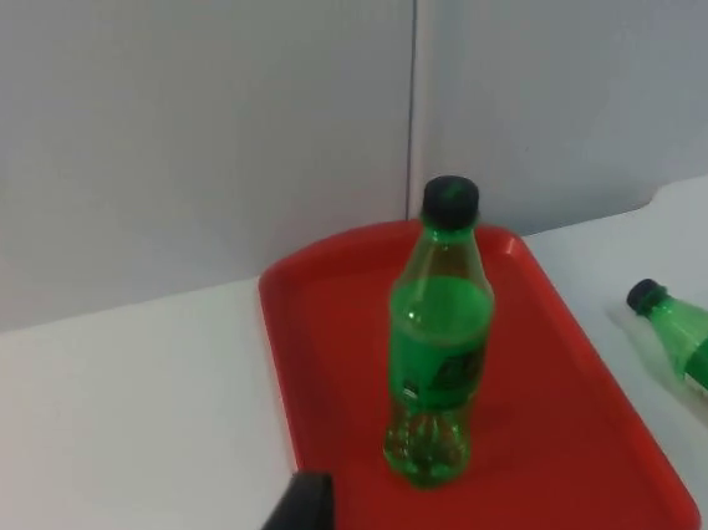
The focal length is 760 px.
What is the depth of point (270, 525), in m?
0.095
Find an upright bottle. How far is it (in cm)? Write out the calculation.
Location: (438, 355)
Opposite edges: (390, 325), (487, 339)
Size in pixels = √((487 - 390)² + (339 - 325)²) = 98 px
Actual size ≈ 5.7 cm
Distance = focal length · actual size / size in pixels = 760 · 5.7 / 98 = 44.2 cm
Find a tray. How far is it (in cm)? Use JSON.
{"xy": [575, 436], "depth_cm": 57.4}
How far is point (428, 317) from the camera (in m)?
0.430
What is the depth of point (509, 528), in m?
0.520
